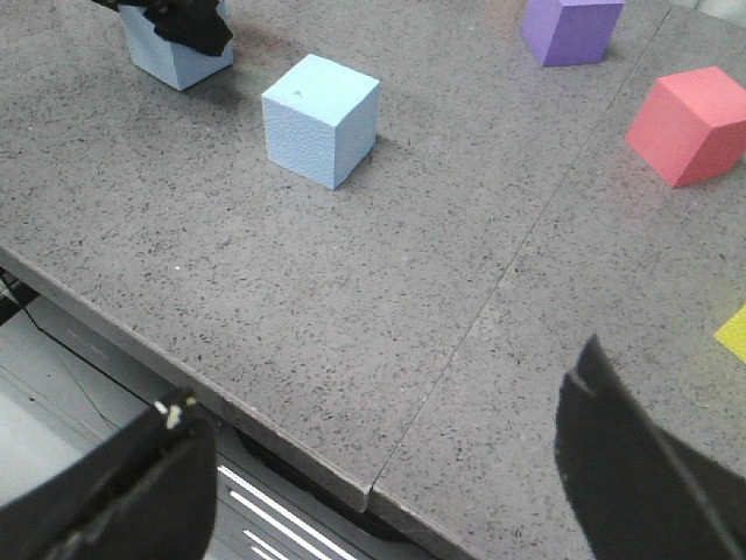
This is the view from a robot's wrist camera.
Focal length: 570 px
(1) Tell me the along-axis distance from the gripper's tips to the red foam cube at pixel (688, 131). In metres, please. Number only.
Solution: 0.34
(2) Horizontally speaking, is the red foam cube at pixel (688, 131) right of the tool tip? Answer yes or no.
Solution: yes
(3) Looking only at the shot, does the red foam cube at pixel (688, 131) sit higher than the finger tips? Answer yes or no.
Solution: yes
